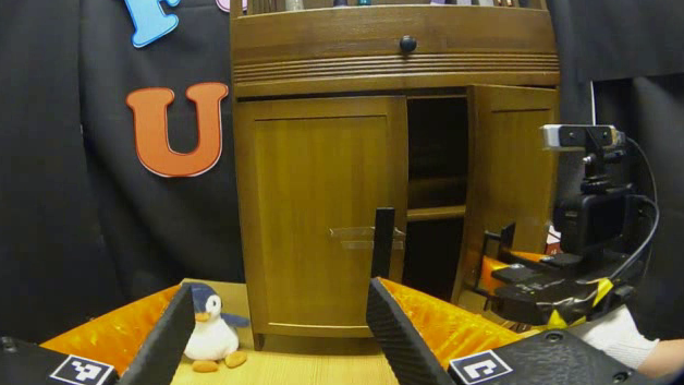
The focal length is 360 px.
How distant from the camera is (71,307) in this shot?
0.72 m

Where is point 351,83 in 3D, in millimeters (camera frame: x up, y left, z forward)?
(177, -16, 481)

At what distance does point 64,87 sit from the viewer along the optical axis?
2.230 feet

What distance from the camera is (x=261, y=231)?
22.05 inches

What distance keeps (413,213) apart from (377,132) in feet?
0.52

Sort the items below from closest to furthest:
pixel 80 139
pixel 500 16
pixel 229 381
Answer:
pixel 500 16, pixel 229 381, pixel 80 139

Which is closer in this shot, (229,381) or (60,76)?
(229,381)

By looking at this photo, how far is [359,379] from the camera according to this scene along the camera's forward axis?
22.82 inches

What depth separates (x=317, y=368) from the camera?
2.028ft

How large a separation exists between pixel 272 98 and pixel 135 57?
2.088 feet

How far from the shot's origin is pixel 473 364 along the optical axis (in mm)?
84

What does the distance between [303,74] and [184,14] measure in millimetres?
617

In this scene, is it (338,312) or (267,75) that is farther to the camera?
(338,312)

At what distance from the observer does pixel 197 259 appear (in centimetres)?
97.4

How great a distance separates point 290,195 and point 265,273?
0.17 metres

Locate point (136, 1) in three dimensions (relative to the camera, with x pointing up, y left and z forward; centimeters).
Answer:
(62.8, 59.7, 74.9)

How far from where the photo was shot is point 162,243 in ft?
3.11
